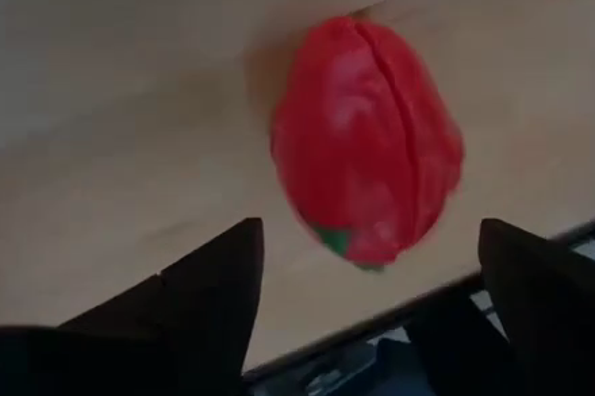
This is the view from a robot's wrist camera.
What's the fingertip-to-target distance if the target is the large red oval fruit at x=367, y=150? approximately 2.8 cm
